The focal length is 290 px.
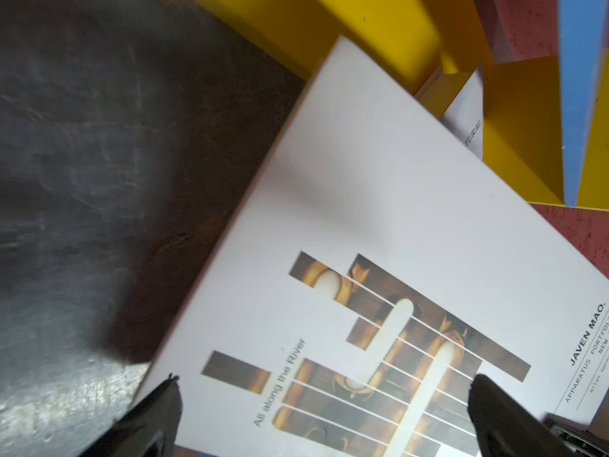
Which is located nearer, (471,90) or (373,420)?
(373,420)

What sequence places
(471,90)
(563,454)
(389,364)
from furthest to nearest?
(471,90) > (389,364) > (563,454)

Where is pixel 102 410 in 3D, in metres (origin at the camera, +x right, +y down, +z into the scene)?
(-0.091, 0.077, 0.139)

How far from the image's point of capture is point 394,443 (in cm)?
15.6

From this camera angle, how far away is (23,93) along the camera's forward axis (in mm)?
106

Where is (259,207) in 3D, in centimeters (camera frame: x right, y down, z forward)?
(-1.7, -0.8, 11.7)

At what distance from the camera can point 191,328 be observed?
11.7 cm

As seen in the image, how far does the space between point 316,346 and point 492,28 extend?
1.831 ft

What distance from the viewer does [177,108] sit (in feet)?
0.46

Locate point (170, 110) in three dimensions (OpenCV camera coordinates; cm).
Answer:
(-6.1, -5.1, 13.9)

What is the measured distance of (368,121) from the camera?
121mm

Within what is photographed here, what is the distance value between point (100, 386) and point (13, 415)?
0.088ft

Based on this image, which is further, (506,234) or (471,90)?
(471,90)

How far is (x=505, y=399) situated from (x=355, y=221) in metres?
0.08

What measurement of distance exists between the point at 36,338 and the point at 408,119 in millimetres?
171

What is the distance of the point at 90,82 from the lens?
0.12 meters

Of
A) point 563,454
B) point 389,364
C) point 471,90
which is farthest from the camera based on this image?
point 471,90

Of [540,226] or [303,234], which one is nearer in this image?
[303,234]

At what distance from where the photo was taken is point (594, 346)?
0.18 meters

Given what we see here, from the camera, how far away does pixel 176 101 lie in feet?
0.46

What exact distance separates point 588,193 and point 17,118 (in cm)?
52.2

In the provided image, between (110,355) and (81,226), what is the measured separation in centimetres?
5.6

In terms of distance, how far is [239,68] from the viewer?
0.522 ft
